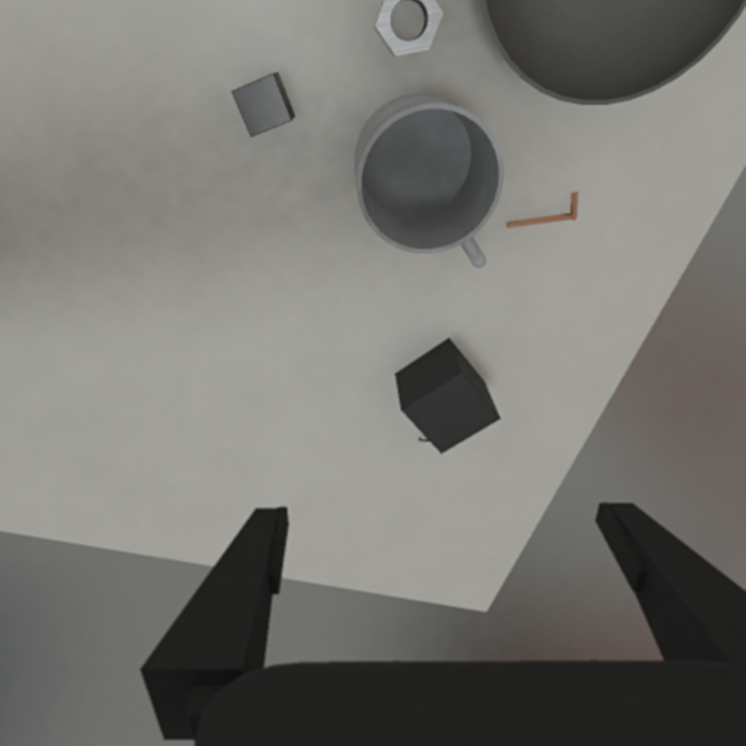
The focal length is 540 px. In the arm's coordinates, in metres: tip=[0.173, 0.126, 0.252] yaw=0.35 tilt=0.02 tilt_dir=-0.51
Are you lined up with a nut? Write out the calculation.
Nut: at (427, 7)
Where the gripper would land: (378, 218)
Gap right in the image ≈ 0.031 m
Gap up in the image ≈ 0.142 m
Image right, in the arm's axes = (cos(yaw), sin(yaw)) = (cos(0.35), sin(0.35)) = (0.939, 0.343)
Image up, in the arm's axes = (-sin(yaw), cos(yaw)) = (-0.343, 0.939)
Move = gap right × image right + gap up × image up = 0.031 × (0.939, 0.343) + 0.142 × (-0.343, 0.939) = (-0.020, 0.144) m
Target = tip + move = (0.173, 0.126) + (-0.020, 0.144) = (0.153, 0.270) m
Distance to move = √((-0.020)² + 0.144²) = 0.145 m
Lined up (within 0.02 m)? 0.145 ≥ 0.02, so no
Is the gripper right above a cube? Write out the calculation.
Cube: at (264, 104)
Where the gripper would land: (378, 218)
Gap right in the image ≈ -0.079 m
Gap up in the image ≈ 0.090 m
Image right, in the arm's axes = (cos(yaw), sin(yaw)) = (cos(0.35), sin(0.35)) = (0.939, 0.343)
Image up, in the arm's axes = (-sin(yaw), cos(yaw)) = (-0.343, 0.939)
Move = gap right × image right + gap up × image up = -0.079 × (0.939, 0.343) + 0.090 × (-0.343, 0.939) = (-0.105, 0.057) m
Target = tip + move = (0.173, 0.126) + (-0.105, 0.057) = (0.068, 0.183) m
Distance to move = √((-0.105)² + 0.057²) = 0.119 m
Lined up (within 0.02 m)? 0.119 ≥ 0.02, so no
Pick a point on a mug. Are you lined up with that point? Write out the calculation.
Mug: at (428, 174)
Where the gripper would land: (378, 218)
Gap right in the image ≈ 0.038 m
Gap up in the image ≈ 0.034 m
Image right, in the arm's axes = (cos(yaw), sin(yaw)) = (cos(0.35), sin(0.35)) = (0.939, 0.343)
Image up, in the arm's axes = (-sin(yaw), cos(yaw)) = (-0.343, 0.939)
Move = gap right × image right + gap up × image up = 0.038 × (0.939, 0.343) + 0.034 × (-0.343, 0.939) = (0.024, 0.045) m
Target = tip + move = (0.173, 0.126) + (0.024, 0.045) = (0.197, 0.171) m
Distance to move = √(0.024² + 0.045²) = 0.051 m
Lined up (within 0.02 m)? 0.051 ≥ 0.02, so no
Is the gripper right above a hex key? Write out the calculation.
Hex key: at (549, 218)
Where the gripper would land: (378, 218)
Gap right in the image ≈ 0.135 m
Gap up in the image ≈ -0.003 m
Image right, in the arm's axes = (cos(yaw), sin(yaw)) = (cos(0.35), sin(0.35)) = (0.939, 0.343)
Image up, in the arm's axes = (-sin(yaw), cos(yaw)) = (-0.343, 0.939)
Move = gap right × image right + gap up × image up = 0.135 × (0.939, 0.343) + (-0.003) × (-0.343, 0.939) = (0.128, 0.043) m
Target = tip + move = (0.173, 0.126) + (0.128, 0.043) = (0.301, 0.169) m
Distance to move = √(0.128² + 0.043²) = 0.135 m
Lined up (within 0.02 m)? 0.135 ≥ 0.02, so no
